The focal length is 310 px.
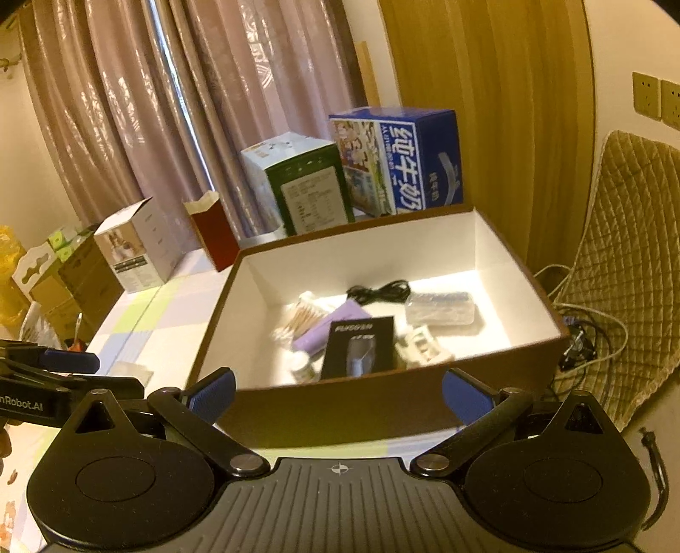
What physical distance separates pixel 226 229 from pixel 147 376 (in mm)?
332

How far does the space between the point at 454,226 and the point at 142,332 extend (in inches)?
23.67

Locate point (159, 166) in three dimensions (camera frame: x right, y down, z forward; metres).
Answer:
(-0.908, -0.647, 1.344)

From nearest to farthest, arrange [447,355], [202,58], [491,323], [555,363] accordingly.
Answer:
1. [555,363]
2. [447,355]
3. [491,323]
4. [202,58]

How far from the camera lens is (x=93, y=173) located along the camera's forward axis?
135.3 cm

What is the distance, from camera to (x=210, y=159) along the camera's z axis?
52.35 inches

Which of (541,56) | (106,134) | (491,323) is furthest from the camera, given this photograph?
(106,134)

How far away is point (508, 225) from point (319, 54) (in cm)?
107.0

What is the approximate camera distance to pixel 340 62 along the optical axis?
109.7 centimetres

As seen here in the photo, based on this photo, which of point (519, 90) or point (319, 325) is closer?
point (319, 325)

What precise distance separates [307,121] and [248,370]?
4.093ft

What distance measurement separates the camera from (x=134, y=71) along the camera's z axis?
3.321 ft

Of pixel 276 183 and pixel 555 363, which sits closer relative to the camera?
pixel 555 363

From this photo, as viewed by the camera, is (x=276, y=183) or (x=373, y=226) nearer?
(x=373, y=226)

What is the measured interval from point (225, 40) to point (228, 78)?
196 mm

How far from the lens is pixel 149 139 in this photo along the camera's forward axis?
1247mm

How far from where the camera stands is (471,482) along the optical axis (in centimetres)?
4.8

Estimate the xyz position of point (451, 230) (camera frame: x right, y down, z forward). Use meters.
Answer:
(0.161, -0.088, 0.422)

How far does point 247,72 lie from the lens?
111.4 centimetres

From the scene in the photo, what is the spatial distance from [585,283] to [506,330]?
0.502 m

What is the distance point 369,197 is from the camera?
63.9cm

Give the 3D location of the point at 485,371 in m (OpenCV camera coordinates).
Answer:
(0.119, 0.063, 0.231)

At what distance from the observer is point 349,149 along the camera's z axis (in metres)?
0.607
